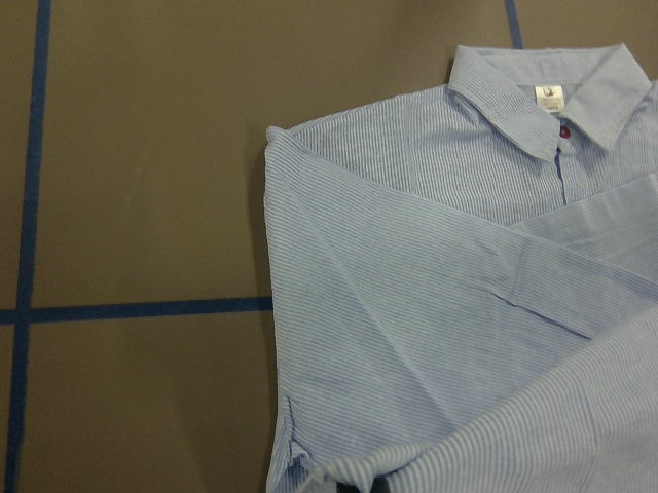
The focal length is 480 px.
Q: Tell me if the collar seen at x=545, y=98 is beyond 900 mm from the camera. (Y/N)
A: N
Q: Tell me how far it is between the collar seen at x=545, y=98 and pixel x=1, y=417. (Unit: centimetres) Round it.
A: 48 cm
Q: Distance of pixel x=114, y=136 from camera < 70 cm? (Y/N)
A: Y
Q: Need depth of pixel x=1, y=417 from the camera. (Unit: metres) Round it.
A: 0.30 m
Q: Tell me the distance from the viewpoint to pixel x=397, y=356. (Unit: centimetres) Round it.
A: 35 cm
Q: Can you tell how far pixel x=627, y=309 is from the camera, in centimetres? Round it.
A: 38 cm
